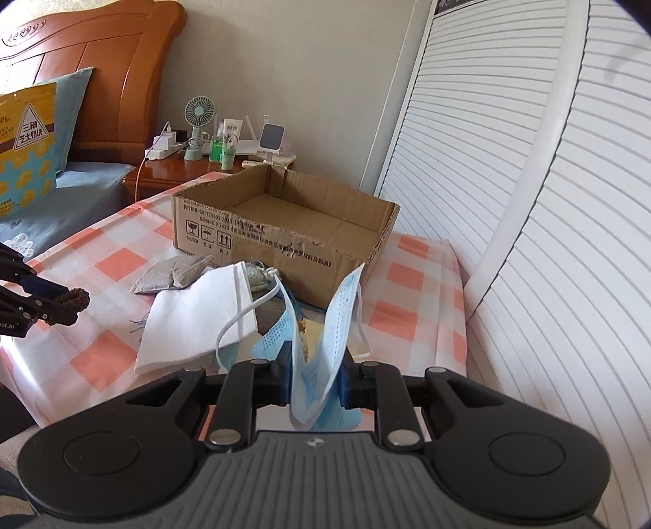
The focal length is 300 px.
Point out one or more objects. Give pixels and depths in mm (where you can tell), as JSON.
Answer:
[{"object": "blue face mask", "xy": [326, 342], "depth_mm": 124}, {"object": "wooden headboard", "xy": [101, 80], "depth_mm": 674}, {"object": "yellow cloth", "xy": [310, 329]}]

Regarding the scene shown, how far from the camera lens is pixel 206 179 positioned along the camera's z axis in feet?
2.012

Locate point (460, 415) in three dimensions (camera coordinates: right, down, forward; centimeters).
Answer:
(3.4, 3.2, 6.1)

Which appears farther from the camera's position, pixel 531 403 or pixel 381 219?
pixel 381 219

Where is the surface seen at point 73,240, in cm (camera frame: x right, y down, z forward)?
(-36.0, -5.7, 34.2)

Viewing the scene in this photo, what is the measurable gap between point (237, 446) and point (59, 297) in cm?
27.1

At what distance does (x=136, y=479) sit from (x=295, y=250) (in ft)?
0.933

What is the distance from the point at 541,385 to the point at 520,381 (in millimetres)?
40

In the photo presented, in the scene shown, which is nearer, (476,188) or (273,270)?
(273,270)

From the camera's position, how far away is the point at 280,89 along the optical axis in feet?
3.093

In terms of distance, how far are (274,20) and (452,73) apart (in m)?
0.649

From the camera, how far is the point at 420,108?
32.44 inches

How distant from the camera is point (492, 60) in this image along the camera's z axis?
44.8 cm

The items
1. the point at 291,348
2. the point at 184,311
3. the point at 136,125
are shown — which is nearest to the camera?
the point at 291,348

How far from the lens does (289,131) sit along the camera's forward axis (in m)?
1.042

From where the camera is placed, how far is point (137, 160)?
2.715 ft

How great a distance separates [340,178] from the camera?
1166 mm

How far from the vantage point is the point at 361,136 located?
1060mm
